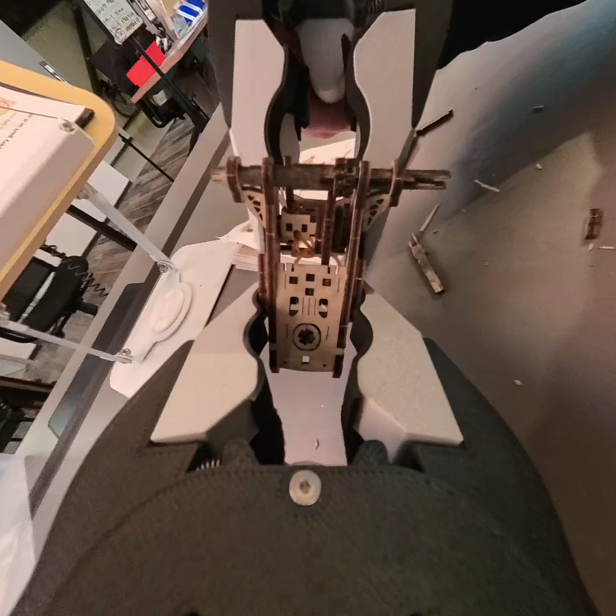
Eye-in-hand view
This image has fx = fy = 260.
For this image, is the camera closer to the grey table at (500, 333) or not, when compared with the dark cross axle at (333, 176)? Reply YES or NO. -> NO
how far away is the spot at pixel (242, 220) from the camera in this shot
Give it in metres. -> 0.360 m
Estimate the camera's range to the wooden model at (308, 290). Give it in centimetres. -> 11.4 cm
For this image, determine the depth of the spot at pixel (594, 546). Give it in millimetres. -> 100 mm
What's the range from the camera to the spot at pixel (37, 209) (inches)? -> 8.2 in
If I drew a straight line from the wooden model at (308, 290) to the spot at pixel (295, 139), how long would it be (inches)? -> 4.2 in
